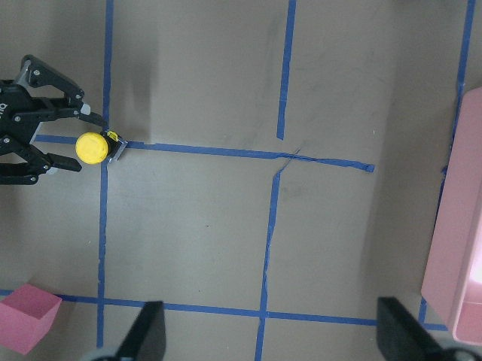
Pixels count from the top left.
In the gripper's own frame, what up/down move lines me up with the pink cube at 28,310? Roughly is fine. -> 6 inches down
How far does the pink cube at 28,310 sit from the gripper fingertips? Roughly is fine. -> roughly 18 inches
